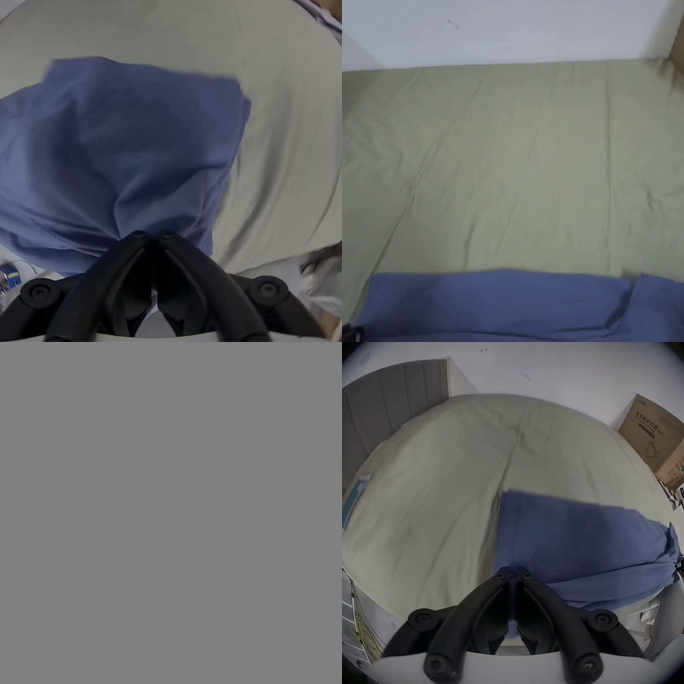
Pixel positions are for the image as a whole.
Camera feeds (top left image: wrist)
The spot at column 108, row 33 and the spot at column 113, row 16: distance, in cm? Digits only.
4.4
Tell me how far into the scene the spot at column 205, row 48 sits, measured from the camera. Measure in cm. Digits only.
12.9
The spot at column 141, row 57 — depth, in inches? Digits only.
5.1
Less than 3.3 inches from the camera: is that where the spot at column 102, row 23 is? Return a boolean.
false
